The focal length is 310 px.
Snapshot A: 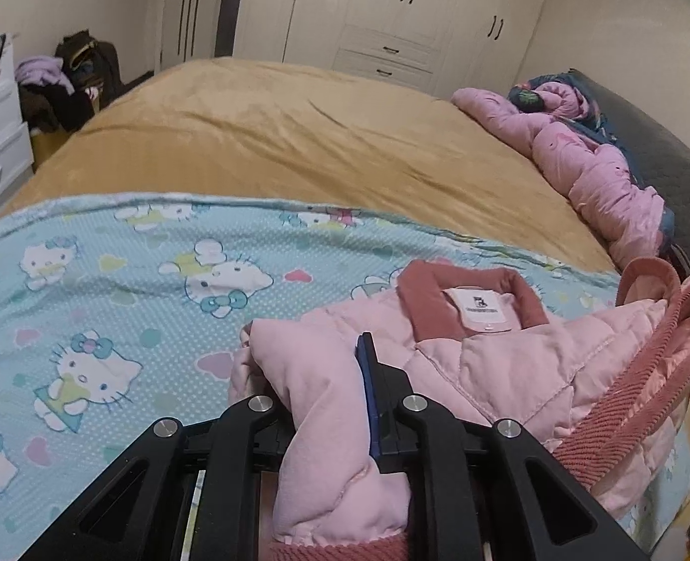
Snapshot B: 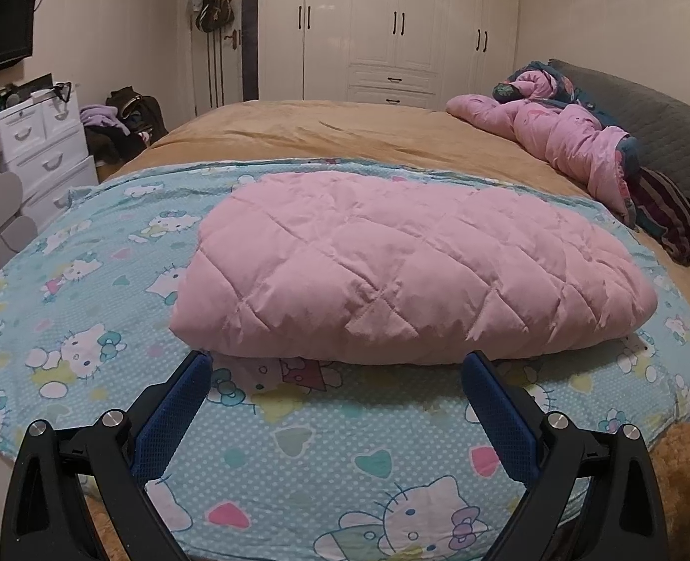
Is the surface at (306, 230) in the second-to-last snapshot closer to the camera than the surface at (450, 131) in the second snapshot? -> Yes.
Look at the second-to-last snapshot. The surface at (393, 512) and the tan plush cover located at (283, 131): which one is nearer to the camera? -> The surface at (393, 512).
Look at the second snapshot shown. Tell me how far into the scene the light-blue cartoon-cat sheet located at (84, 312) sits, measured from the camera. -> 11.0 in.
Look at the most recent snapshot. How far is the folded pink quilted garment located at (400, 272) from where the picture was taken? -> 9.5 in.
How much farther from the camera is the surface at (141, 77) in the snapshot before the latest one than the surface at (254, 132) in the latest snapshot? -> 40.9 in.
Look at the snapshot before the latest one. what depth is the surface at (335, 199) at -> 18.7 in.
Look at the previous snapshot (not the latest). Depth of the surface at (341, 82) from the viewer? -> 43.8 in.
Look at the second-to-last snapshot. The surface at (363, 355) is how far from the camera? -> 3.9 in.
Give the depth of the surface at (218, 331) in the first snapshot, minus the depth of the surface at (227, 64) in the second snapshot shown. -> -78.8 in.
